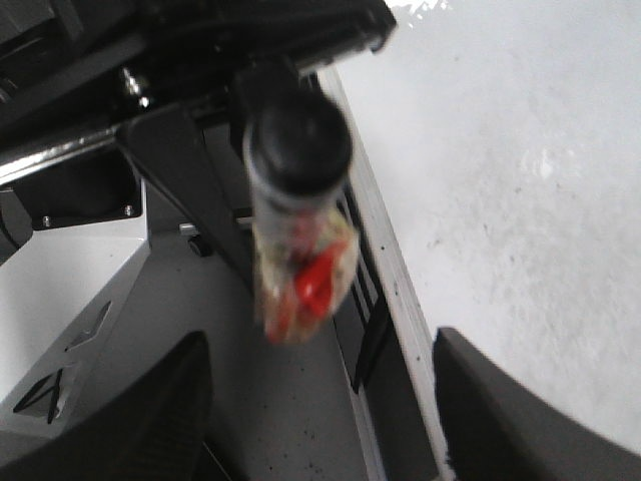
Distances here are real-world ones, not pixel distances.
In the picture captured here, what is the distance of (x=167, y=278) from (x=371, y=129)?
1.135 m

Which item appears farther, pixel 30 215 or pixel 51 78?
pixel 30 215

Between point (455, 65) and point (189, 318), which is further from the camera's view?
point (189, 318)

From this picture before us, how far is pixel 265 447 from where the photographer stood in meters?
1.150

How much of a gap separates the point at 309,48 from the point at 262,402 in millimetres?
1146

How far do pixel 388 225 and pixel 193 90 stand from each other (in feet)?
0.658

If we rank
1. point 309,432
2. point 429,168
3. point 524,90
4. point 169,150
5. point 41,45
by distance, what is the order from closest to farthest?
point 169,150
point 41,45
point 524,90
point 429,168
point 309,432

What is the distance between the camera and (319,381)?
1.138 m

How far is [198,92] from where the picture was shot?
165 mm

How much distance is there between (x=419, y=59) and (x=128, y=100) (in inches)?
10.74

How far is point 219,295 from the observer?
135.6cm

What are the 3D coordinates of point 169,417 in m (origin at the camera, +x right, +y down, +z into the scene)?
(-0.028, 0.033, 0.088)

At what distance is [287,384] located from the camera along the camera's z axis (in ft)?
3.884

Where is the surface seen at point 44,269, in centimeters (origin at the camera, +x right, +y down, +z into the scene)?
(-24.8, 3.5, 43.9)

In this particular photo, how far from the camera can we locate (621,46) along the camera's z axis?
0.856 feet

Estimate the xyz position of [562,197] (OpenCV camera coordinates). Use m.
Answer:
(0.125, -0.017, 0.259)

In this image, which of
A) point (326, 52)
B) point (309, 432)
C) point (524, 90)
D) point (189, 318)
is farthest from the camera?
point (189, 318)

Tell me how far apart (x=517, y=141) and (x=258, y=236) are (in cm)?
22.2

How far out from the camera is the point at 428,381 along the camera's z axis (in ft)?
0.906

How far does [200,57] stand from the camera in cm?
16.1

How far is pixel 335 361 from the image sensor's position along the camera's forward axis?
113.3 cm

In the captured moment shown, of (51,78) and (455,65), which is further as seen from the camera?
(455,65)

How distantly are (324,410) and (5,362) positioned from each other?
2.572 feet
